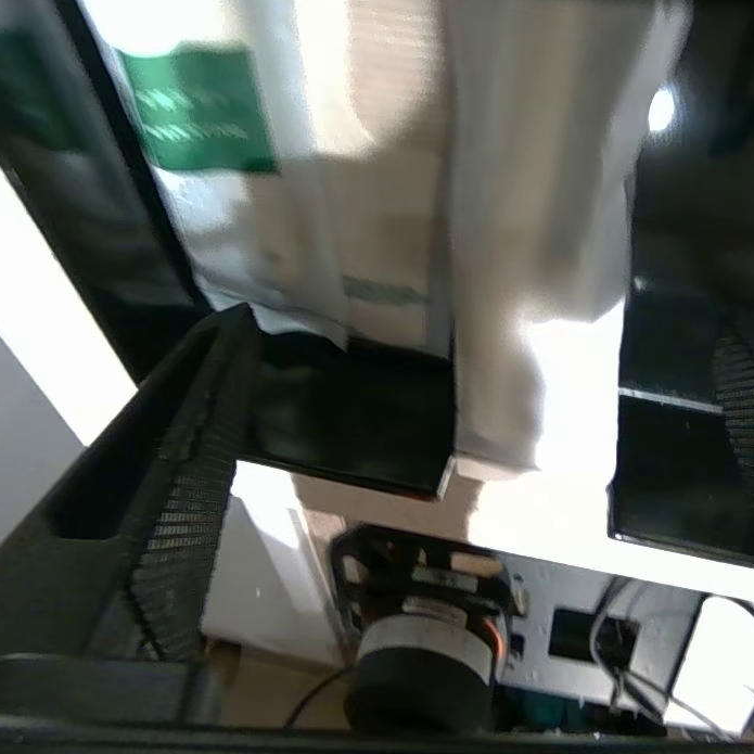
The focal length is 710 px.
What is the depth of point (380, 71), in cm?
12.6
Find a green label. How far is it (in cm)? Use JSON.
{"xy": [195, 110], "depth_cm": 13.5}
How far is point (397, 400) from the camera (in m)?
0.196
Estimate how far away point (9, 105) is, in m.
0.129
